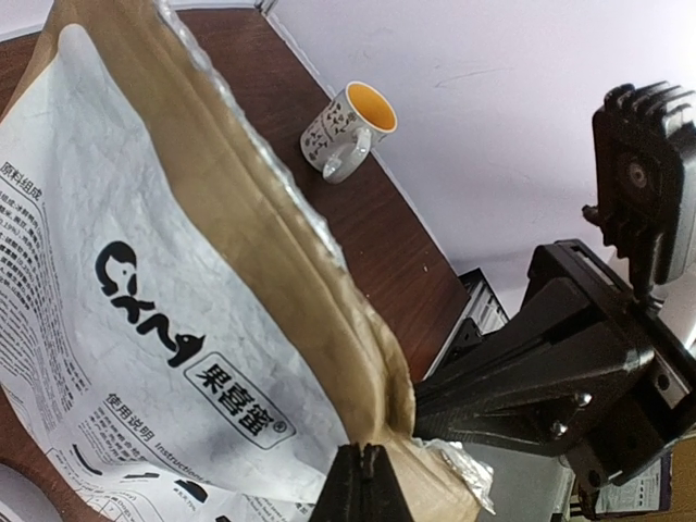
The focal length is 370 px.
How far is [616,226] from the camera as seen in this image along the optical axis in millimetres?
93

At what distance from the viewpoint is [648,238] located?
0.079 m

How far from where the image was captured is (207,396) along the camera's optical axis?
0.098 metres

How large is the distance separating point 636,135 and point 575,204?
0.548m

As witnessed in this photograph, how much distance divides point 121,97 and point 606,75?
606 mm

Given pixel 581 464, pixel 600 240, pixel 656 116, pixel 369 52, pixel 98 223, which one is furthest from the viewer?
pixel 369 52

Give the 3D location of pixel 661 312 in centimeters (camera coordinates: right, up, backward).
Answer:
(12.3, -1.6, -11.3)

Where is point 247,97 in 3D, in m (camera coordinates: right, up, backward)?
(-0.161, 0.255, -0.478)

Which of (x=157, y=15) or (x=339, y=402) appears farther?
(x=339, y=402)

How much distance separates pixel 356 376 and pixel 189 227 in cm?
5.8

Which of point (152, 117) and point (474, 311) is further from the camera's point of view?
point (474, 311)

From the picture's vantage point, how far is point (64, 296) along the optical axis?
0.092 metres

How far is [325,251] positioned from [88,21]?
95 mm

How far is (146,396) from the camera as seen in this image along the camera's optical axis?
9.5cm

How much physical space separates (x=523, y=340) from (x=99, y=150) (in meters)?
0.145

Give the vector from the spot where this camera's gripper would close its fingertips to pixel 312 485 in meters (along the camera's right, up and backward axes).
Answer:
(-0.018, -0.025, -0.025)

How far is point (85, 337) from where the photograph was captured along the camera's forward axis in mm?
91

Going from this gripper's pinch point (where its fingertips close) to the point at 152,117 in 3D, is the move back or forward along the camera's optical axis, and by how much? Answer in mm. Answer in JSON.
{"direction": "back", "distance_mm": 18}

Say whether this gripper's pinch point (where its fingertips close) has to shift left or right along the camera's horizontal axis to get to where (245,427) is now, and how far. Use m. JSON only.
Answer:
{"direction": "left", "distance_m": 0.036}

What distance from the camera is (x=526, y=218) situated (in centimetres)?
58.4

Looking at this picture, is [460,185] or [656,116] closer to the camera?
[656,116]

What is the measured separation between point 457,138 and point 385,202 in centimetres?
16.7

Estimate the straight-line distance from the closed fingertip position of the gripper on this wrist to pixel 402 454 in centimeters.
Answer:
2.5

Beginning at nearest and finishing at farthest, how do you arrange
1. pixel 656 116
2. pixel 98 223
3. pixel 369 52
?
1. pixel 656 116
2. pixel 98 223
3. pixel 369 52

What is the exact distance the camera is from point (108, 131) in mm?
78

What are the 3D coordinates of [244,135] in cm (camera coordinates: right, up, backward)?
(-2.6, 3.1, -7.7)

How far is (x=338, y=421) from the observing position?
0.103 meters
